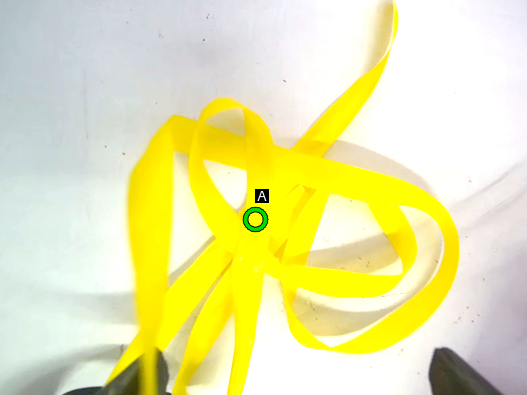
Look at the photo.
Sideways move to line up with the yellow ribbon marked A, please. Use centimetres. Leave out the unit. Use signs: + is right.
-3.0
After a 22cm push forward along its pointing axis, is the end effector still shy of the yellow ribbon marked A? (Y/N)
N.
